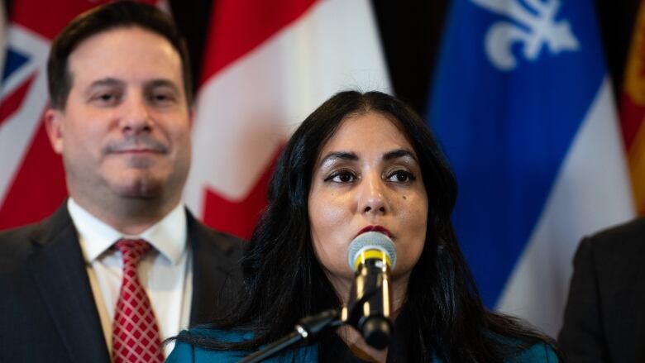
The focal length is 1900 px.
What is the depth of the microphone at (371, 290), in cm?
291.0
